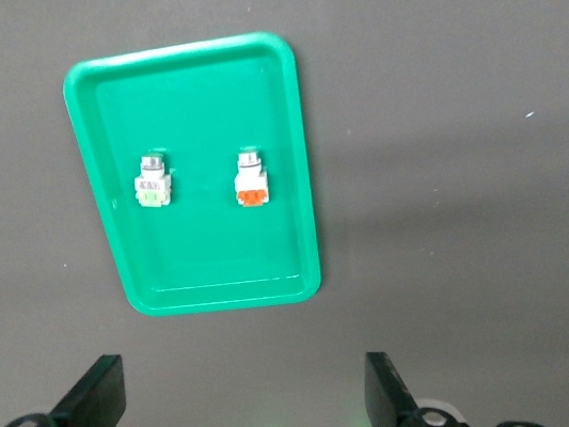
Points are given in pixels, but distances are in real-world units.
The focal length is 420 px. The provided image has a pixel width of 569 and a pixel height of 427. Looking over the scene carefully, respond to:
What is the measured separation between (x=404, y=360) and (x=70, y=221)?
1.689ft

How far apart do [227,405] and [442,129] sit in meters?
0.518

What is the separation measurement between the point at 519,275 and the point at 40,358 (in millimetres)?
720

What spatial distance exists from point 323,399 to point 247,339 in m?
0.162

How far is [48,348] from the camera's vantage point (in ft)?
2.047

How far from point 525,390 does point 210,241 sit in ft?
1.717

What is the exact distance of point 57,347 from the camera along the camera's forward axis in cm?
62.3

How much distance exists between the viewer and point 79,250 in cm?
56.4

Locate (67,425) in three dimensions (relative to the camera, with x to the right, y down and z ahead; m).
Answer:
(-0.060, 0.059, 0.110)

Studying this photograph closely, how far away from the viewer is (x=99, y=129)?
49.6 centimetres

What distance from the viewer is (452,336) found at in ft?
1.958

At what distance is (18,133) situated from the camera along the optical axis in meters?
0.510

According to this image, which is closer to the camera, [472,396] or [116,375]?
[116,375]

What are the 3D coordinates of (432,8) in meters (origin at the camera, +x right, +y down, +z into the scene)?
(0.159, -0.221, 0.453)

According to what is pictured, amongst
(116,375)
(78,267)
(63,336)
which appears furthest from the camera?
(63,336)

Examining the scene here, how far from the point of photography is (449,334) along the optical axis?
595 mm

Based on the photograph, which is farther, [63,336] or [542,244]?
[63,336]

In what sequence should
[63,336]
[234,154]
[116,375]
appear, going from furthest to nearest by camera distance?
[63,336] → [234,154] → [116,375]

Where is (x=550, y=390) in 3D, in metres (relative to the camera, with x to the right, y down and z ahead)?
(0.401, 0.267, 0.624)

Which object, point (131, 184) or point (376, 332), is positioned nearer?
point (131, 184)

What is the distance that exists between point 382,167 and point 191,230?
0.259 meters

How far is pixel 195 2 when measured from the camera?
1.496 ft

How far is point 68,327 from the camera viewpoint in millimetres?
609
